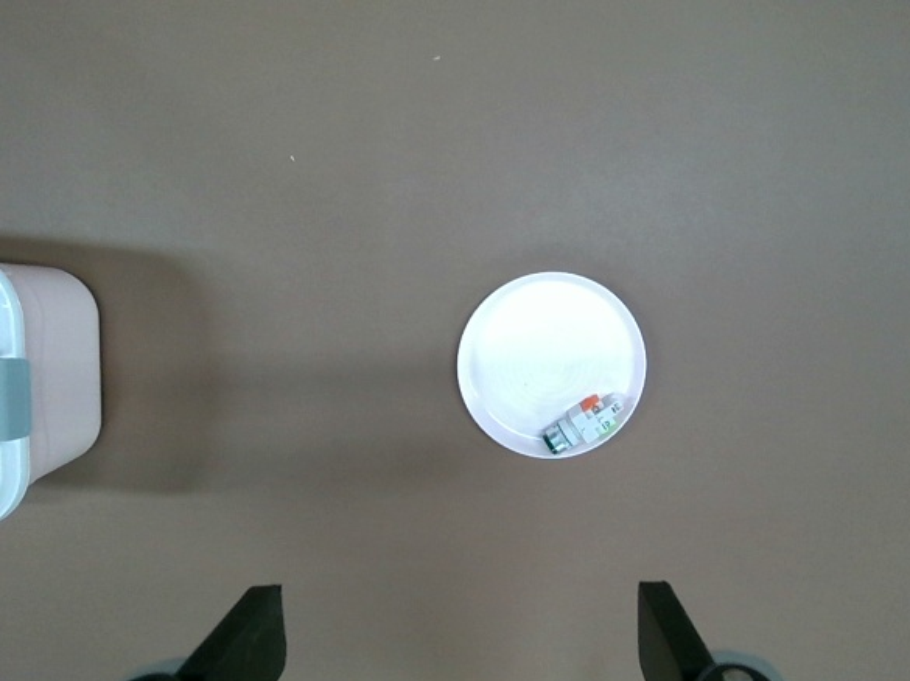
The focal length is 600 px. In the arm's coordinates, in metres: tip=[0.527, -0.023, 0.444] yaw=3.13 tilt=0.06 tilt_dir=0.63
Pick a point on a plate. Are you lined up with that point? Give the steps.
Plate: pixel (551, 341)
Going straight down, the gripper lands at: (508, 367)
Error right in the picture: about 0.044 m
Error up in the picture: about 0.027 m
Picture right, in the arm's axes = (cos(yaw), sin(yaw)) = (cos(3.13), sin(3.13)) = (-1.000, 0.012)
Picture up, in the arm's axes = (-sin(yaw), cos(yaw)) = (-0.012, -1.000)
Move = error right * picture right + error up * picture up = 0.044 * (-1.000, 0.012) + 0.027 * (-0.012, -1.000) = (-0.044, -0.026) m
New position = tip + move = (0.527, -0.023) + (-0.044, -0.026) = (0.483, -0.049) m
Length of the move = sqrt((-0.044)^2 + (-0.026)^2) = 0.051 m
Lined up (within 0.02 m)? 0.051 >= 0.02, so no
